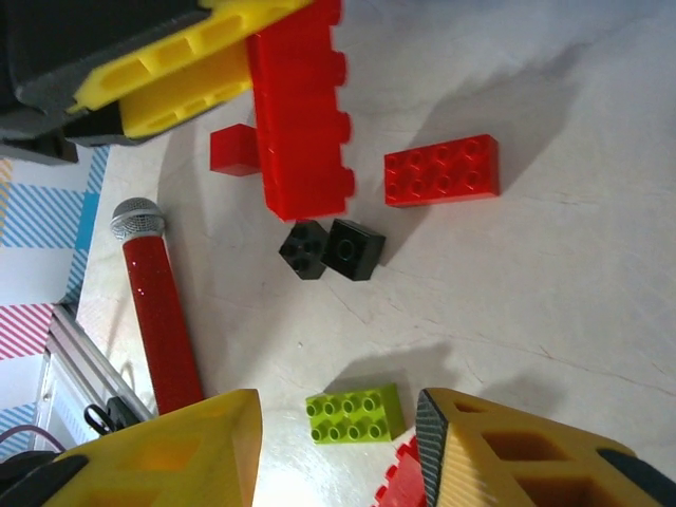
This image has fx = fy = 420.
1. For avoiding the lime lego at pixel (354, 414), which lateral direction is correct for the gripper?
[1] left [2] right
1
2. Picture the gripper moving 0.07 meters forward the way it points: would its fingertips end up past the lime lego at pixel (354, 414)?
[1] No [2] Yes
1
3. is the red brick at pixel (442, 170) right of the gripper?
[1] No [2] Yes
2
4. Which direction in the image, down or up, should the red brick at pixel (442, 170) be moved toward the lime lego at pixel (354, 414)?
[1] up [2] down
2
